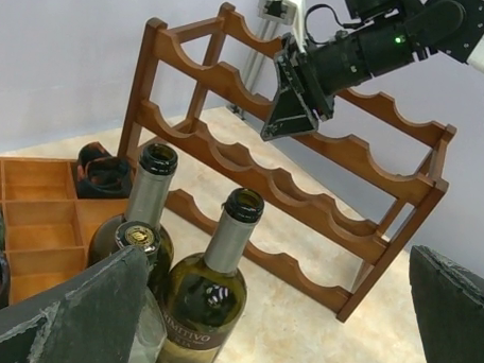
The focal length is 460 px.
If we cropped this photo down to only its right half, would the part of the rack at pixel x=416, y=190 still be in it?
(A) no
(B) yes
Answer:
B
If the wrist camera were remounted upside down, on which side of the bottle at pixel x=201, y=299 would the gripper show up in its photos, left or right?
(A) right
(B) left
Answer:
B
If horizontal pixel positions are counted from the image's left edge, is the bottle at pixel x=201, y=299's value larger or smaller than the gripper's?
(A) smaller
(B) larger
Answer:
A
